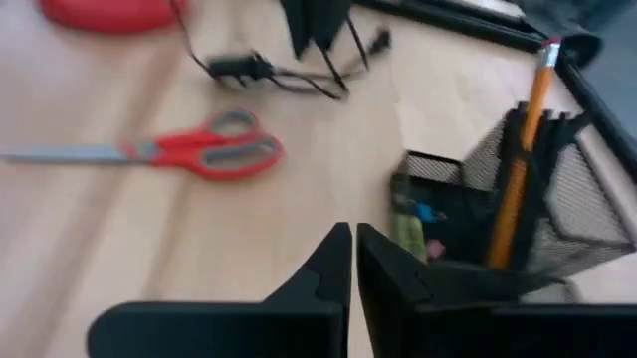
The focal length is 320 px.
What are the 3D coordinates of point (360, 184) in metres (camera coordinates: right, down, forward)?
(0.036, 0.003, 0.287)

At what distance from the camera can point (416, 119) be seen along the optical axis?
1.181 feet

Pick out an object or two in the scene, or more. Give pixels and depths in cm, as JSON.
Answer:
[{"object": "orange pencil", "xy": [537, 101], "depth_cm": 19.5}]

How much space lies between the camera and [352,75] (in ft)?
1.237

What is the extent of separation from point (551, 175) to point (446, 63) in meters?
0.297

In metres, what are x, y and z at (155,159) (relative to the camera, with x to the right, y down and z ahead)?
(-0.126, -0.016, 0.247)

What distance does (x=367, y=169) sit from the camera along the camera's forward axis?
11.77 inches

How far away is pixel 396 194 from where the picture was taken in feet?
0.922

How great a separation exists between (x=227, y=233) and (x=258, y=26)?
10.96 inches

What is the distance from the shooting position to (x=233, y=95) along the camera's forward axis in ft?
1.028

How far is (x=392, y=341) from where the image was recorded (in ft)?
0.223

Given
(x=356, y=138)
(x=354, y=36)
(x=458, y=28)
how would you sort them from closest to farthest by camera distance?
(x=356, y=138)
(x=354, y=36)
(x=458, y=28)

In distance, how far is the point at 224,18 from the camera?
386 millimetres

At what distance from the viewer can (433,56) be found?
45.2 cm

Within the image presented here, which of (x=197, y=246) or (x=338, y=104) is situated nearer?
(x=197, y=246)

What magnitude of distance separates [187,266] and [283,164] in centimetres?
11.2

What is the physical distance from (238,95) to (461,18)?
40.2 cm

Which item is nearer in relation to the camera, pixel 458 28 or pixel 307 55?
pixel 307 55
